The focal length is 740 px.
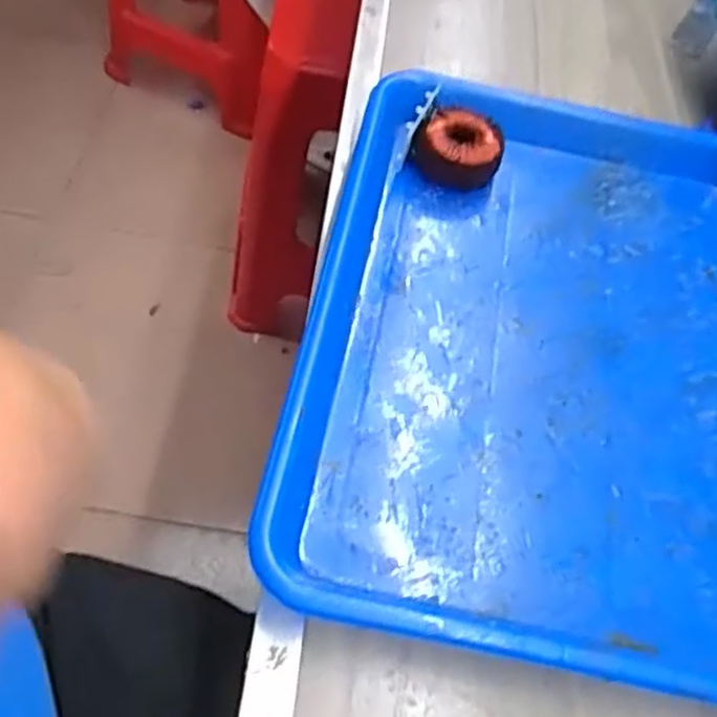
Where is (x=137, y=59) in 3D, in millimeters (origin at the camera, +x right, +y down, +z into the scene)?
(-444, -603, 1485)

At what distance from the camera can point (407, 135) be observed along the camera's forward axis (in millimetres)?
428

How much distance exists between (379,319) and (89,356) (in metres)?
0.910

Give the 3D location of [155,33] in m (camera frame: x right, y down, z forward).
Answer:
(-0.399, -0.640, 1.451)

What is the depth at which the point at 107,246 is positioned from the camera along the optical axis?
1336 millimetres

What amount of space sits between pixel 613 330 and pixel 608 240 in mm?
65

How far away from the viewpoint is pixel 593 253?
42.6 centimetres

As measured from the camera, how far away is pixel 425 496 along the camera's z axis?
1.091ft

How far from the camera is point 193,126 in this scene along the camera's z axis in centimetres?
152.3

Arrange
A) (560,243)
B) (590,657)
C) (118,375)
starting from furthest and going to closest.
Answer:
(118,375), (560,243), (590,657)

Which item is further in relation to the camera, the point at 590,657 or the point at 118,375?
the point at 118,375

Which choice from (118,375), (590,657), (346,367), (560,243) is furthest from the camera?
(118,375)

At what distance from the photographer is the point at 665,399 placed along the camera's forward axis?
14.87 inches

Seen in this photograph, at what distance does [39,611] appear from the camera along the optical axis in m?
0.370

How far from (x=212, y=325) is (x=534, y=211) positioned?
0.839 metres

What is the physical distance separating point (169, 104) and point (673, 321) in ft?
4.403

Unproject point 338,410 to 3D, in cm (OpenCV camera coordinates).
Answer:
(-1.0, 2.4, 34.6)

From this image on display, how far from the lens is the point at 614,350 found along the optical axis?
0.389 metres

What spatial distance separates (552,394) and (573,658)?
0.135 meters

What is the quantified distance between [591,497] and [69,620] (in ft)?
0.863

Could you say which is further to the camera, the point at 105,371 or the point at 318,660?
the point at 105,371

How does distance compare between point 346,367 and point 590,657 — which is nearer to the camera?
point 590,657

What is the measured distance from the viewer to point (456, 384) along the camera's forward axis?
1.212 feet
